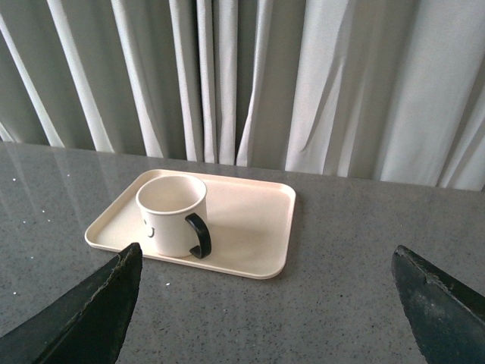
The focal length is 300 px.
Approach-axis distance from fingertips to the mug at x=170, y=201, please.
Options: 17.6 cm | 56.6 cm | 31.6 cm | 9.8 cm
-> 31.6 cm
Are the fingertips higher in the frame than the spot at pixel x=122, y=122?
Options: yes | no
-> no
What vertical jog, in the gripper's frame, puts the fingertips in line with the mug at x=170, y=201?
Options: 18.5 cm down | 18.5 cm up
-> 18.5 cm down
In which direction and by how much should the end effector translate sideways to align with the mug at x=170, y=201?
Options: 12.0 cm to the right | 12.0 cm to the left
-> 12.0 cm to the left
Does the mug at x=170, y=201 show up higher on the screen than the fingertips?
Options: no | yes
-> yes
